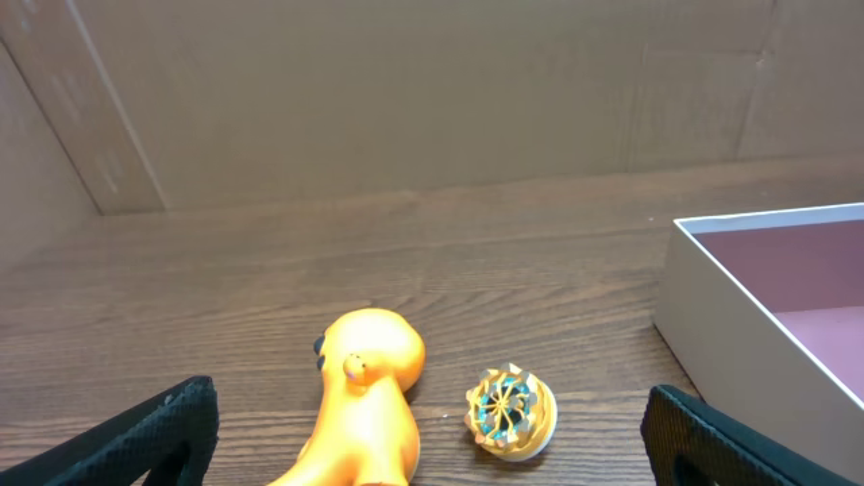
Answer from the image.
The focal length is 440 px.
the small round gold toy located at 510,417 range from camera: 0.246 m.
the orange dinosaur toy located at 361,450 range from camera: 0.202 m.
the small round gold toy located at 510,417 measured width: 0.050 m.
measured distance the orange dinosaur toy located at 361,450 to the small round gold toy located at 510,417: 0.088 m.
